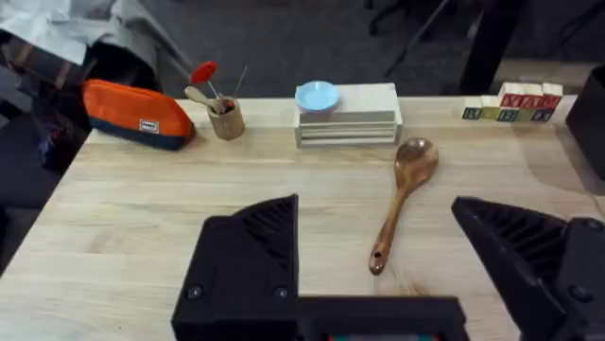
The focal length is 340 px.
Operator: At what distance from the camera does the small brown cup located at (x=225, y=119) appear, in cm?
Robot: 62.8
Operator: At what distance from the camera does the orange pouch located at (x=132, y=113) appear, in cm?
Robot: 63.3
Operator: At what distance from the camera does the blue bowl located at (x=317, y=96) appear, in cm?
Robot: 61.5
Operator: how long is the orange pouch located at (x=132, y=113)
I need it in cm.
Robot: 23.2
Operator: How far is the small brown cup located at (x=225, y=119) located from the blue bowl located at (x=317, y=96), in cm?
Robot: 17.2
